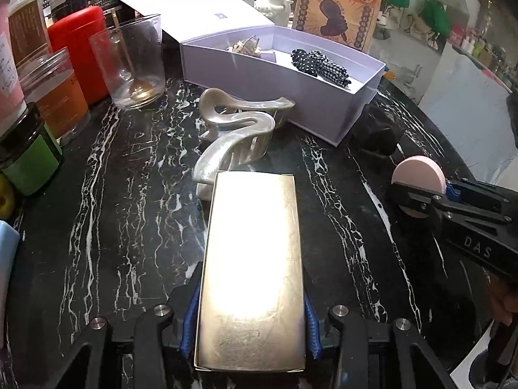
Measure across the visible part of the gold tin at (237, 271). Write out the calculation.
True size ≈ 4.3 cm
Edge pixels: (203, 270), (302, 273)
Size in pixels = √((302 - 203)² + (273 - 270)²) = 99 px
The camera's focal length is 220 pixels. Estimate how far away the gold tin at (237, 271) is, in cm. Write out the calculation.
Depth = focal length · true size / size in pixels = 220 · 4.3 / 99 = 9.6 cm
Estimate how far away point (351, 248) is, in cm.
14.0
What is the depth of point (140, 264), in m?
0.128
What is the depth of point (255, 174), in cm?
12.0
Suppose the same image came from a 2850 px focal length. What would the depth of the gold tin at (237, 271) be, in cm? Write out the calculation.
Depth = focal length · true size / size in pixels = 2850 · 4.3 / 99 = 123.8 cm
